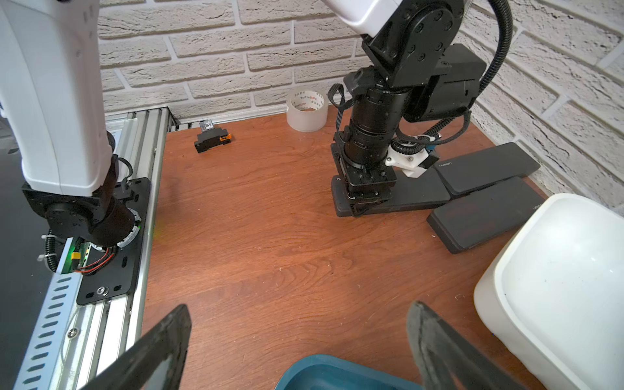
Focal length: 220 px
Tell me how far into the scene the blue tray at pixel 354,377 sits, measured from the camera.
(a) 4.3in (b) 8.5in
b
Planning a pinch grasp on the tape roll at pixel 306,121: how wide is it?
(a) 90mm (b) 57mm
a
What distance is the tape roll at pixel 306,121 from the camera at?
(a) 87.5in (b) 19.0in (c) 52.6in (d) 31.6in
b
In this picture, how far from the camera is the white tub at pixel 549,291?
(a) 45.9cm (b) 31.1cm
b
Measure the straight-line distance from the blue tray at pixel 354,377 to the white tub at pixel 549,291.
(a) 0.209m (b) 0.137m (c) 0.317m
c
